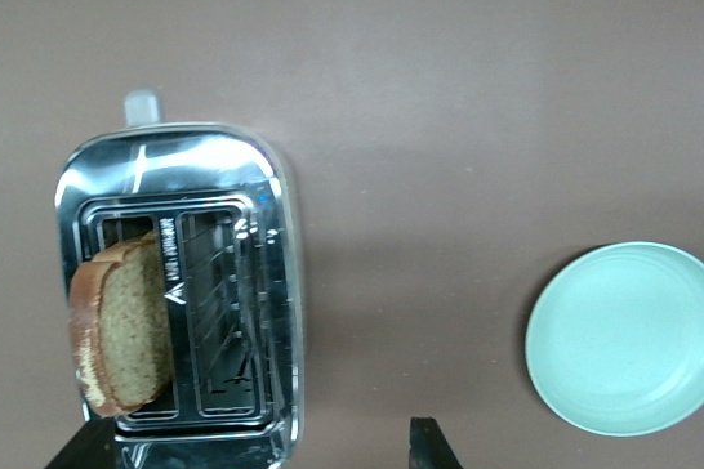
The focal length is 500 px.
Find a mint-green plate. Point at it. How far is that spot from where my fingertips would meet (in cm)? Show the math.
Where the fingertips would meet: pixel (264, 428), depth ≈ 16.4 cm
Mint-green plate: pixel (616, 324), depth ≈ 50.1 cm
Ahead = object depth − fingertip depth = 50.1 − 16.4 = 33.7 cm
Right of the fingertips ≈ 33.5 cm
Down from the fingertips ≈ 2.3 cm
Total distance = √(ahead² + right² + down²) = √(33.7² + 33.5² + 2.3²) = 47.6 cm
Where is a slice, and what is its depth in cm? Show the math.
Location: (120, 334)
Edges: (110, 248), (128, 412)
Span in pixels = √((128 − 110)² + (412 − 248)²) = 165 px
Physical span ≈ 10.2 cm
Depth = focal length × physical span ÷ span in pixels = 500 × 10.2 ÷ 165 = 30.9 cm
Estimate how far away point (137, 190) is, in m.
0.32
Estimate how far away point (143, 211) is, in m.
0.32
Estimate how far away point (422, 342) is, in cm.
51.5
